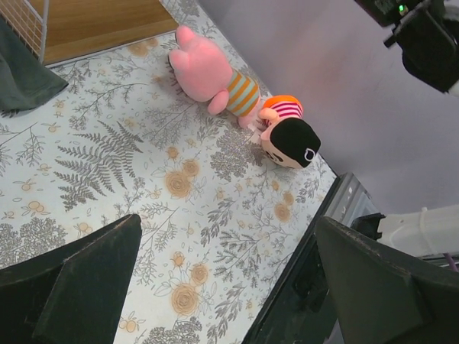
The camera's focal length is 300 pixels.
Right now, the dark grey garment @ (24, 84) is 38.9 centimeters from the gripper tips.
